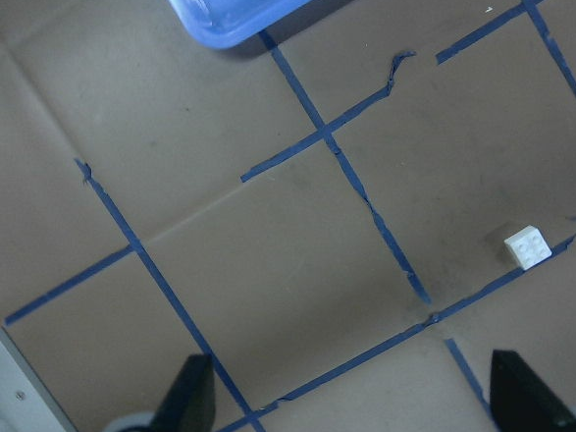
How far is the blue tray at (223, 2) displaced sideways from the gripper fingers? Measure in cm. left: 10.7 cm
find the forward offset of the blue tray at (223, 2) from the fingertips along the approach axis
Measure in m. 0.326 m
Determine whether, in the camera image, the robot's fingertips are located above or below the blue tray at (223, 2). below
